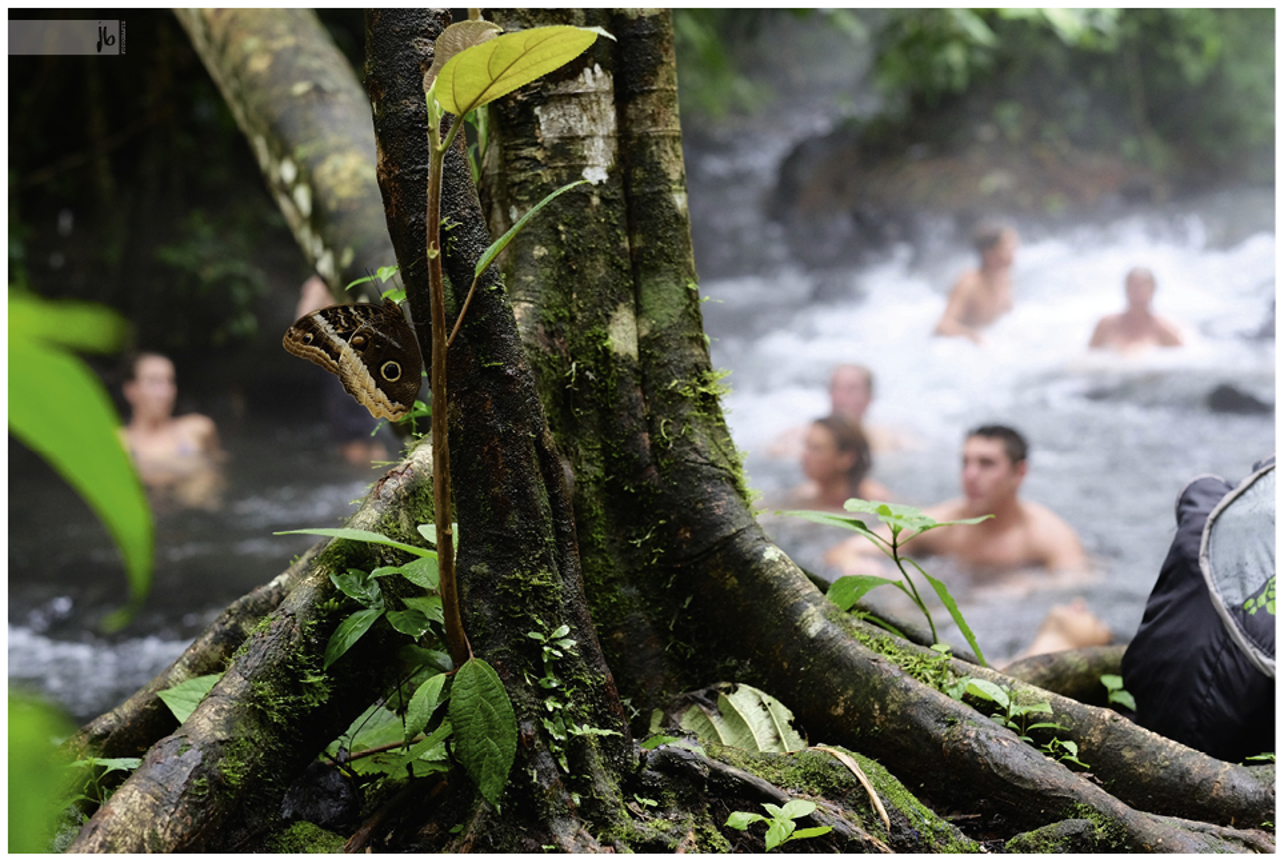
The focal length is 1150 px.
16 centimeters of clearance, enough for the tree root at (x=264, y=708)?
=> Yes
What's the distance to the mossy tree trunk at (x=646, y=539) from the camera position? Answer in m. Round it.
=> The mossy tree trunk at (x=646, y=539) lies at roughly 0.76 meters from the camera.
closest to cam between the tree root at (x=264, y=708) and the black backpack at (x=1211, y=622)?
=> Weighing the tree root at (x=264, y=708) against the black backpack at (x=1211, y=622) for camera distance, the nearer is the tree root.
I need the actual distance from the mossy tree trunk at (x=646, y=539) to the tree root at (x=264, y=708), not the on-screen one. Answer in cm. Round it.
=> The distance of the mossy tree trunk at (x=646, y=539) from the tree root at (x=264, y=708) is about 26 centimeters.
